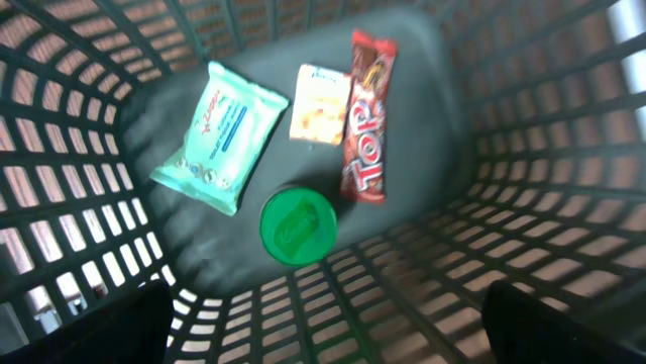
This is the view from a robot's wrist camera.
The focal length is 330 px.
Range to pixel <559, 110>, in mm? 258
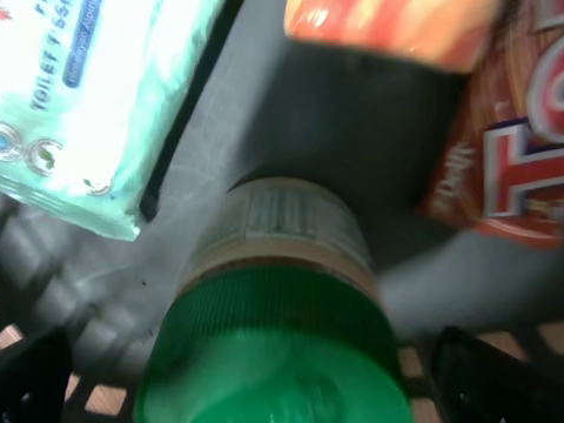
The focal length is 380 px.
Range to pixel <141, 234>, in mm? 164
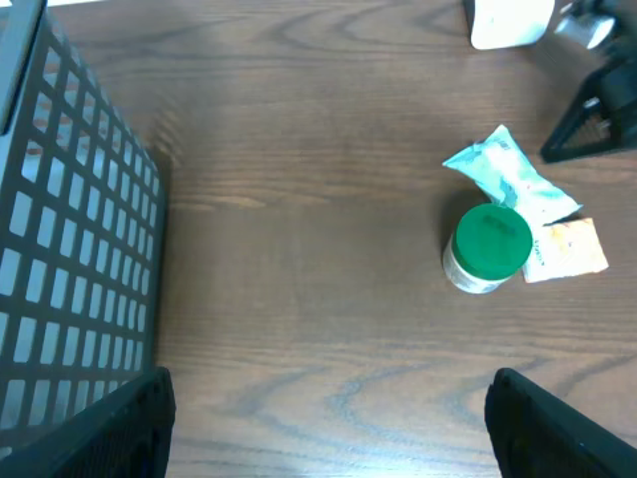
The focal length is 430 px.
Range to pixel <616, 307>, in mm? 422
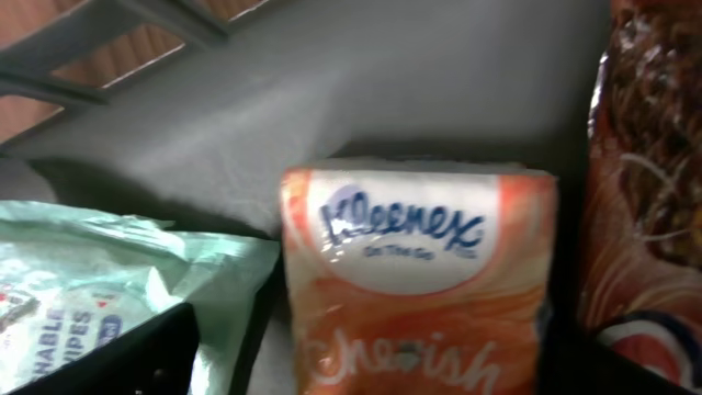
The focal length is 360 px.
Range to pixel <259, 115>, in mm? 96
